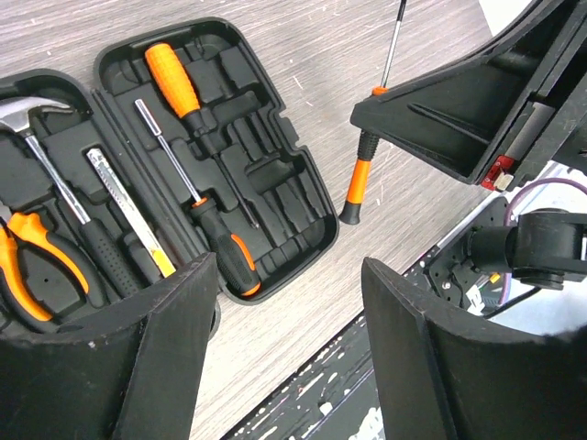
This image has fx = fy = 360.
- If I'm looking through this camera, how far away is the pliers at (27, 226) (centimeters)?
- It's 26.3 cm away.
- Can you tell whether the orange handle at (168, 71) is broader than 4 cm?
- No
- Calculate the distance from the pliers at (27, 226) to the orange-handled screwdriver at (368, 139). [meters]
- About 0.253 m.
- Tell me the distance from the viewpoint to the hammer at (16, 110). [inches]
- That's 10.5 in.
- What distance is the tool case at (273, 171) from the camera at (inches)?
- Roughly 14.7 in.
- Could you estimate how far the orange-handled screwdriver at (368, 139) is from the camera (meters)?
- Close to 0.234 m.
